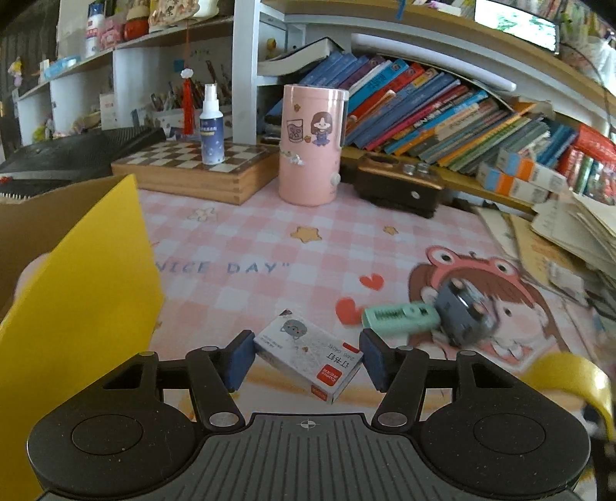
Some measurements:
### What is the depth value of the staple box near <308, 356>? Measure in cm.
13.4 centimeters.

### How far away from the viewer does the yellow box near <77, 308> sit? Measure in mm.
107 millimeters.

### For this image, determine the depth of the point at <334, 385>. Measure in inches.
4.8 inches.

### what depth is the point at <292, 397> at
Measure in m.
0.176 meters.

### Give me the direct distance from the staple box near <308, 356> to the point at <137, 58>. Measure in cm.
85.0 centimeters.

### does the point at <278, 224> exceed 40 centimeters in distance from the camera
No.

